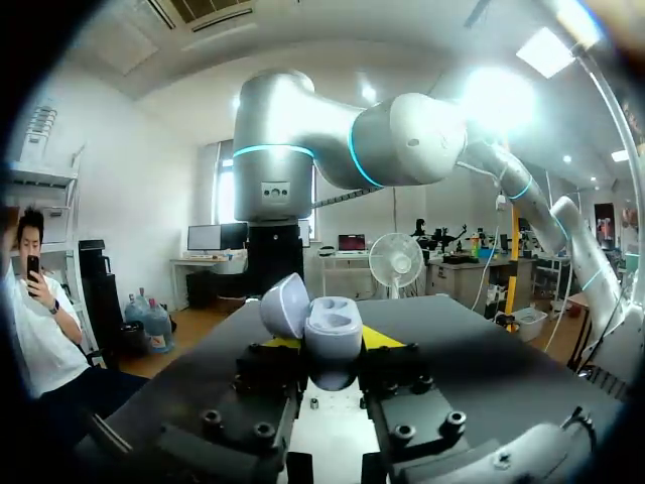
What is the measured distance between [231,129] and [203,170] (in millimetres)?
857

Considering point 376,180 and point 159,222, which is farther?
point 159,222

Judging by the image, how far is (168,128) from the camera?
1894 mm

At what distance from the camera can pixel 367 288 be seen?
2417mm

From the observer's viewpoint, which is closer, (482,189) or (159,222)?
(159,222)

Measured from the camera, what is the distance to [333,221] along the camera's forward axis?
2.823 m

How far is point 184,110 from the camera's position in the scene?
67.59 inches

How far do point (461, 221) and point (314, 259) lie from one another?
2161mm

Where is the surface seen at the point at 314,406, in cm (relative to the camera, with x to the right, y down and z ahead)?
(-2.0, 19.2, 20.1)

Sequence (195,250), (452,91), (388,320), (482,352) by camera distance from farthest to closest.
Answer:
(195,250), (452,91), (388,320), (482,352)

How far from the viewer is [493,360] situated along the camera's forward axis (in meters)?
0.244

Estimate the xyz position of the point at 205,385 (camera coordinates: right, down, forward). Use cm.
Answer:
(-18.9, 20.7, 22.3)

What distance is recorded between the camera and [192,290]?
8.326 ft

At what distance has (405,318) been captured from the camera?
1.639ft

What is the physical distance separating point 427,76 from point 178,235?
3.645 m

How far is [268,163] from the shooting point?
0.625ft

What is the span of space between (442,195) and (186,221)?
147.19 inches

